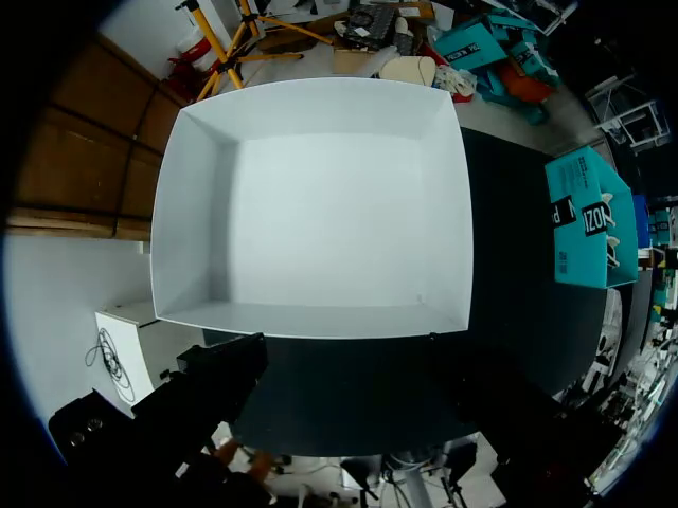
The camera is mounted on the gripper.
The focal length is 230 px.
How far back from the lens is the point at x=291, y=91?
8.6 in

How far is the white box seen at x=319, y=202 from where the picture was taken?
13.4 in

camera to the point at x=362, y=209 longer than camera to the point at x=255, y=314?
Yes

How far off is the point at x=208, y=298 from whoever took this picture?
13.2 in

